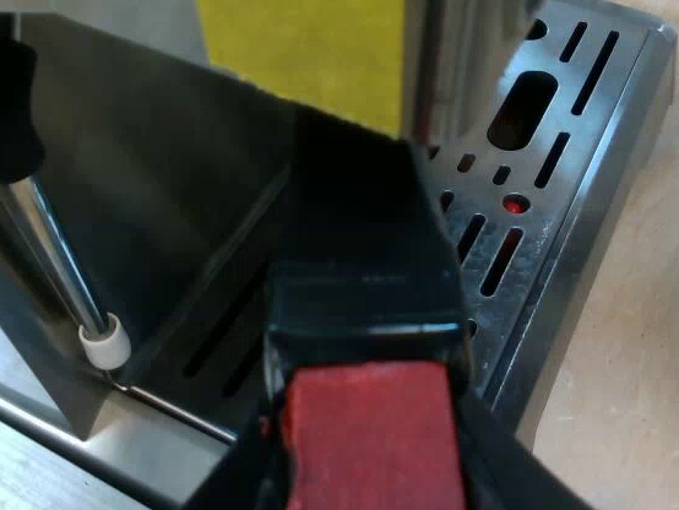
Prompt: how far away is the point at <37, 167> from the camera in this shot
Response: 0.161 meters.

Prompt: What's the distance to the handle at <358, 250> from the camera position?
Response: 0.099 meters.

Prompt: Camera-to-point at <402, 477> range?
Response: 0.083 meters.

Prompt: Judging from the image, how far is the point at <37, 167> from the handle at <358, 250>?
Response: 0.093 meters.

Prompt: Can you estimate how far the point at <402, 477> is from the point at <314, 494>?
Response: 0.010 meters.

